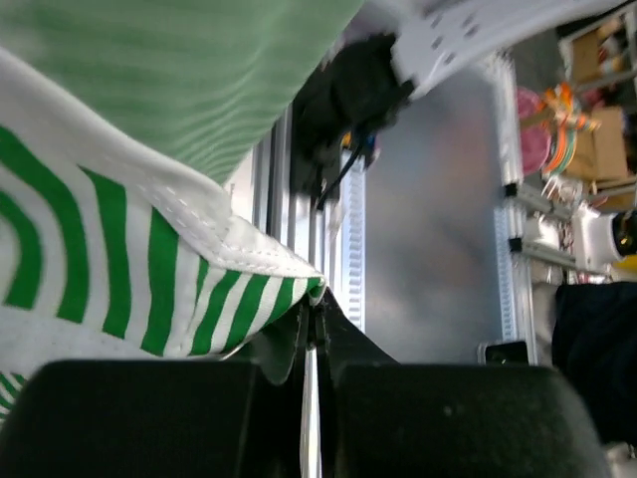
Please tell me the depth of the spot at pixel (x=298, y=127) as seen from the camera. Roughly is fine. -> Somewhere near 0.47 metres.
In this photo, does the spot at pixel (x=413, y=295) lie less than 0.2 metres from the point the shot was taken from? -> No
